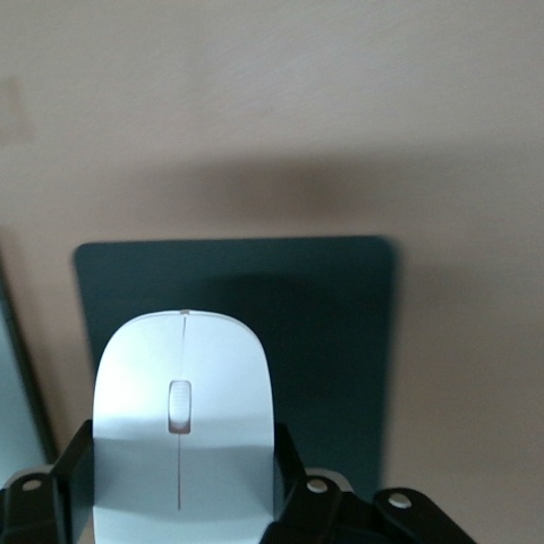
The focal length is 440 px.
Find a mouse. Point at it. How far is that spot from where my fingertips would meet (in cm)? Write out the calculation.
Where the fingertips would meet: at (184, 443), depth ≈ 16.4 cm
Mouse: at (184, 408), depth ≈ 13.5 cm
Forward = object depth - fingertip depth = 13.5 - 16.4 = -2.9 cm
Right of the fingertips ≈ 0.2 cm
Down from the fingertips ≈ -2.2 cm
Distance = √(forward² + right² + down²) = √((-2.9)² + 0.2² + (-2.2)²) = 3.6 cm
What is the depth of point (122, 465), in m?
0.134
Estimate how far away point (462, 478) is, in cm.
23.1
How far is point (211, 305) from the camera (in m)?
0.222
